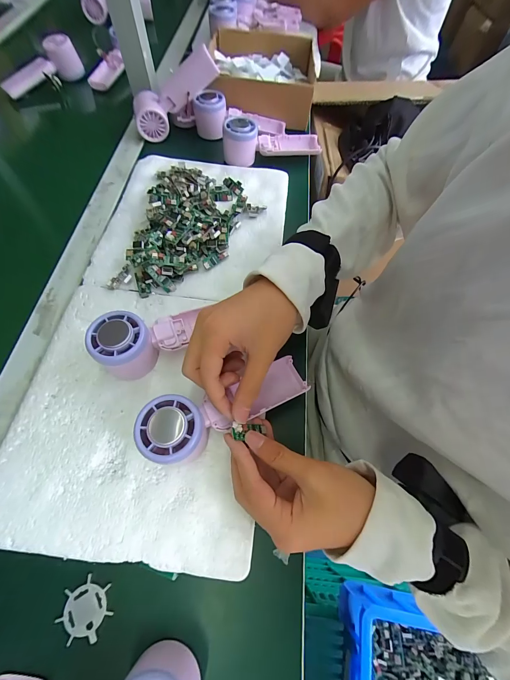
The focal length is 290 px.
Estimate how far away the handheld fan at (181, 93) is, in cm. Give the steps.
Endpoints: (136, 128), (216, 65)
True span ≈ 17.1 cm
Apparent span = √((216 − 136)² + (128 − 65)²) = 102 px
Distance from the camera = focal length × true span ÷ apparent span = 290 × 17.1 ÷ 102 = 48.6 cm
